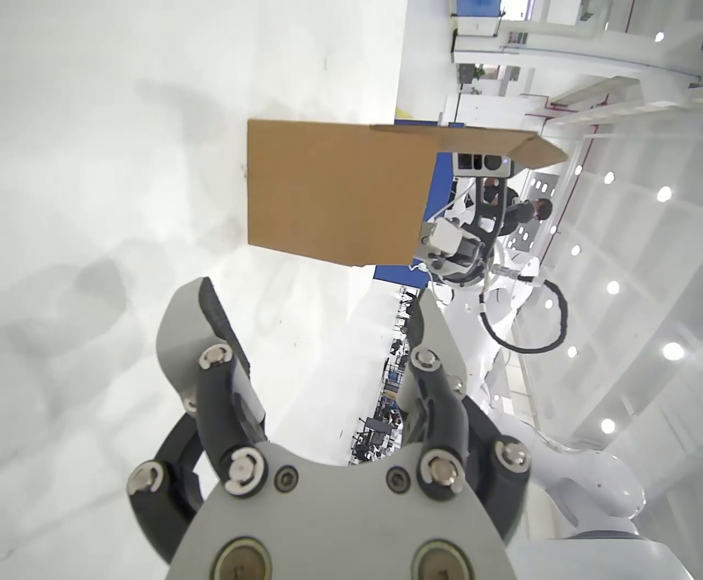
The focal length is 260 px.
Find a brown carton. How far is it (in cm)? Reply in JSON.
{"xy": [335, 192], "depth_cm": 15.9}
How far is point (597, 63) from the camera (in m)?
3.897
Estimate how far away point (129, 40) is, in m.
0.091
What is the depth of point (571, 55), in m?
4.019
